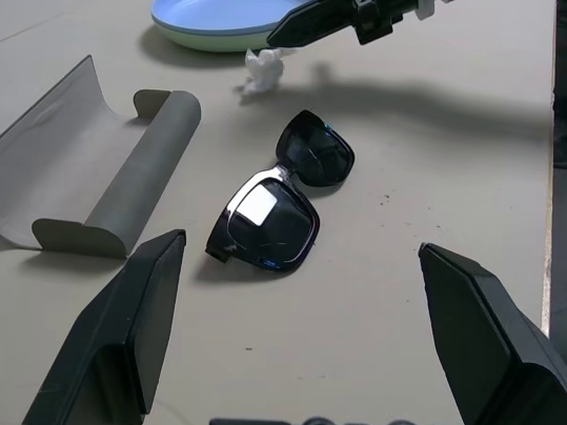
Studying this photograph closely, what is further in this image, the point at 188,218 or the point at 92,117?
the point at 92,117

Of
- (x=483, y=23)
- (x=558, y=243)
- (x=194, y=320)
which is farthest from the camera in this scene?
(x=558, y=243)

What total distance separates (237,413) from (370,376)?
65mm

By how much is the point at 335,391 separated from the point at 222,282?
0.281 feet

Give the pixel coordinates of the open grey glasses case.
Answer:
(88, 169)

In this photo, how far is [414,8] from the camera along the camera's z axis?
0.339 metres

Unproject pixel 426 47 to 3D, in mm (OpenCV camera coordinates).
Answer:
(150, -173, 447)

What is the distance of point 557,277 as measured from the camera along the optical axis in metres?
1.122

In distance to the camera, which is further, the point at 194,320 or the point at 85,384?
the point at 194,320

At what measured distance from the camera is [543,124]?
335mm

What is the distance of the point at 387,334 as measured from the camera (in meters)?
0.211

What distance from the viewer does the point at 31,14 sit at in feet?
1.799

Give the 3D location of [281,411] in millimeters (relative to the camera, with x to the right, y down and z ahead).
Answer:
(-1, 90, 181)

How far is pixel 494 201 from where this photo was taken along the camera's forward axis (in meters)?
0.275

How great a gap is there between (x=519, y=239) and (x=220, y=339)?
0.185 m

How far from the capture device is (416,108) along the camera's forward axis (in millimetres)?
360

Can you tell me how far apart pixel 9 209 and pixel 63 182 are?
0.152ft

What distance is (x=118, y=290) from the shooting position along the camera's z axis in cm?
8.9

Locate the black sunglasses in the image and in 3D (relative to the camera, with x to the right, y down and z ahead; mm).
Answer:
(282, 199), at (-1, -8, 253)
